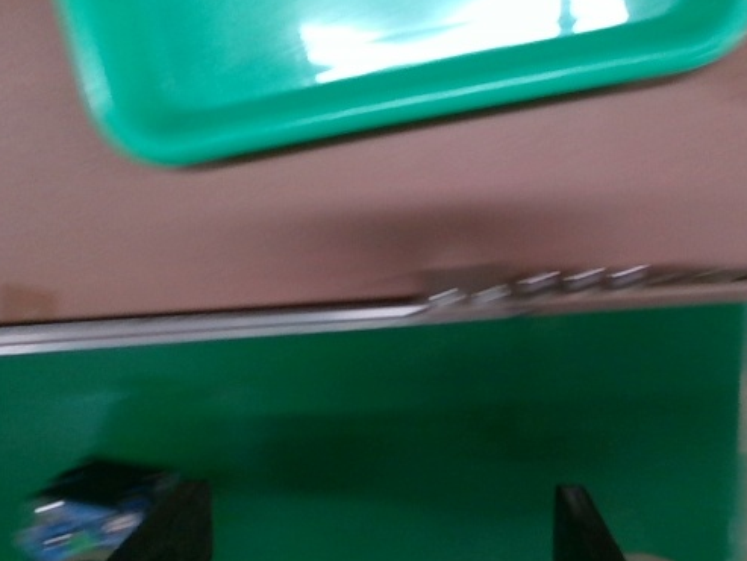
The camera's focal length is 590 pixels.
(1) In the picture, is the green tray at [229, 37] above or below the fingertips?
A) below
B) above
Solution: B
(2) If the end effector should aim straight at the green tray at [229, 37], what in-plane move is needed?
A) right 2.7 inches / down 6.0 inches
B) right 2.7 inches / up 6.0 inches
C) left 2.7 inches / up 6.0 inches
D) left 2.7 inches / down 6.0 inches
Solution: C
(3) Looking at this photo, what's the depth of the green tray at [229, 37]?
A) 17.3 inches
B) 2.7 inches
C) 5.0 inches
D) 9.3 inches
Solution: D
